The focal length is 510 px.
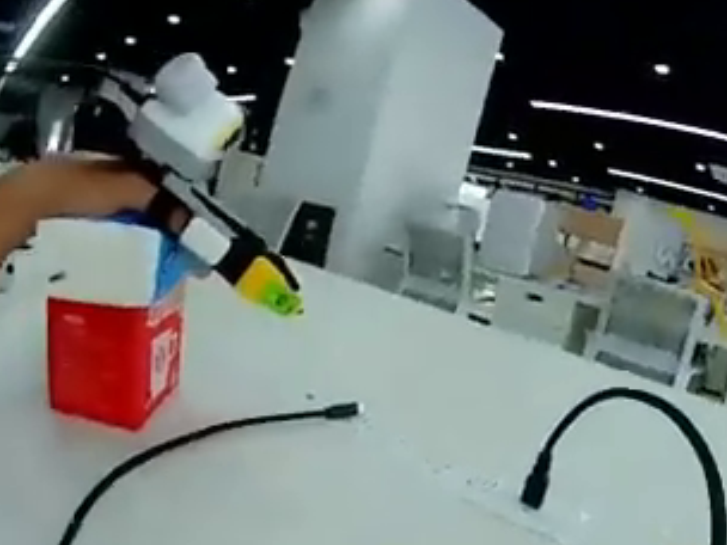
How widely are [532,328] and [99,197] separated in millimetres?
2295

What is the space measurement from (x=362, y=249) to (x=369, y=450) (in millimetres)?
2768

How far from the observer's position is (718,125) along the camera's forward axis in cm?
409.5

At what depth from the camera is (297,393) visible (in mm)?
479

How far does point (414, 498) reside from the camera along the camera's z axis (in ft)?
1.07

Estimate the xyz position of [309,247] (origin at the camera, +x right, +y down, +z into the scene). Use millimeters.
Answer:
(-337, -156, 3134)

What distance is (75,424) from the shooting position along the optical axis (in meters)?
0.33

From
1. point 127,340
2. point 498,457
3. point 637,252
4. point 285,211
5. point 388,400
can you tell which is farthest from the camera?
point 637,252

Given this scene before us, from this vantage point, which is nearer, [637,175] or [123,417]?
[123,417]

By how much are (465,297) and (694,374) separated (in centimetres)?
123.6

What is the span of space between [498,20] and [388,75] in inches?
65.51

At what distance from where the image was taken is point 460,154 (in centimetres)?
349.8

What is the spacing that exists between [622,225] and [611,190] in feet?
7.84

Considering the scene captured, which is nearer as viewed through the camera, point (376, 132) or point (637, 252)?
point (376, 132)

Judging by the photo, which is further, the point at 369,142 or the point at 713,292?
the point at 369,142

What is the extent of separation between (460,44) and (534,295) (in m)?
1.89

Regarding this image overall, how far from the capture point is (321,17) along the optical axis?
339.7cm

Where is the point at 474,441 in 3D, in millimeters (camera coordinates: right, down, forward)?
(98, 155, 436)

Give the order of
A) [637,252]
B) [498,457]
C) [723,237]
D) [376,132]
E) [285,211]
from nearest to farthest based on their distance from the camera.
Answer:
[498,457], [285,211], [376,132], [723,237], [637,252]

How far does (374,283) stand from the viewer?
3260 mm

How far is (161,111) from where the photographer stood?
12.94 inches

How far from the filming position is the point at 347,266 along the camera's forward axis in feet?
10.19

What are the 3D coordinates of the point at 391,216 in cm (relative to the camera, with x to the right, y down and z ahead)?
(16.9, -35.7, 322.2)
